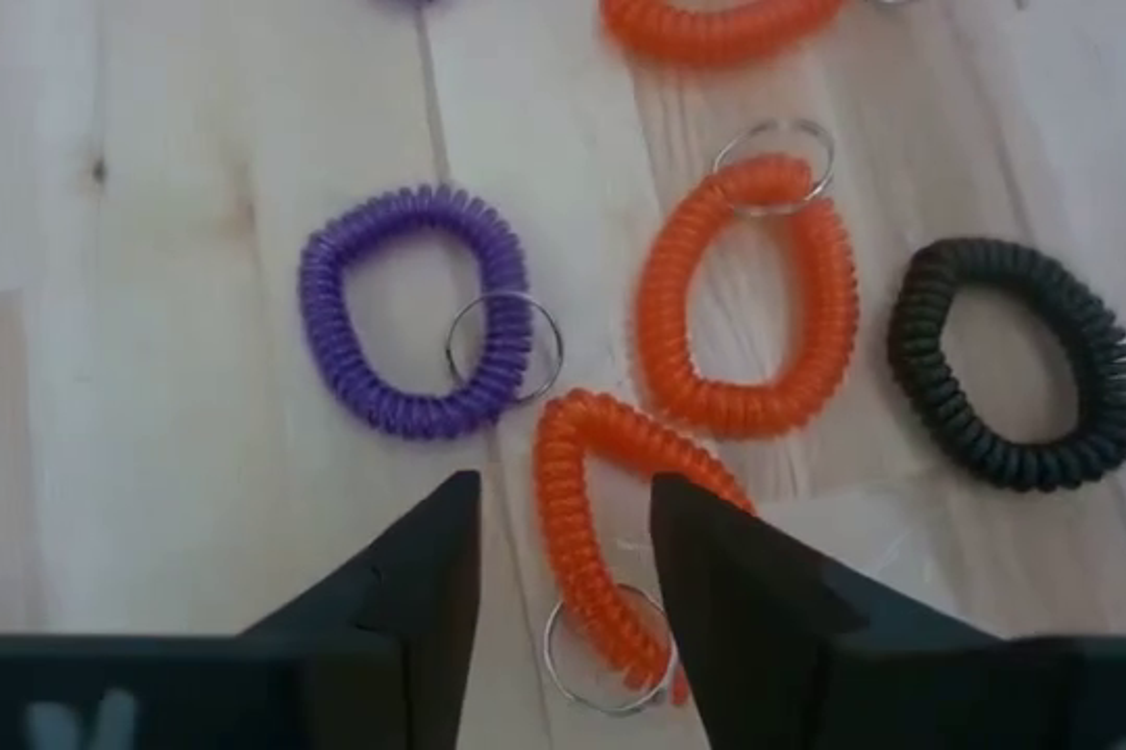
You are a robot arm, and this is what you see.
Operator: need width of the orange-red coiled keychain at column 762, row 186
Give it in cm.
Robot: 4.3 cm
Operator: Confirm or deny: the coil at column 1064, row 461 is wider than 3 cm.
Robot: Yep
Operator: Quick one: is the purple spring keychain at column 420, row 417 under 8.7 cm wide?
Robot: Yep
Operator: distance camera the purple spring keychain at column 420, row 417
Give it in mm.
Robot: 131 mm
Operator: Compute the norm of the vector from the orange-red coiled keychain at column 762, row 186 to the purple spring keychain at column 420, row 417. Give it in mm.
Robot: 87 mm
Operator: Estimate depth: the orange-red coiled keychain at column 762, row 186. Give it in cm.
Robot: 14.3 cm
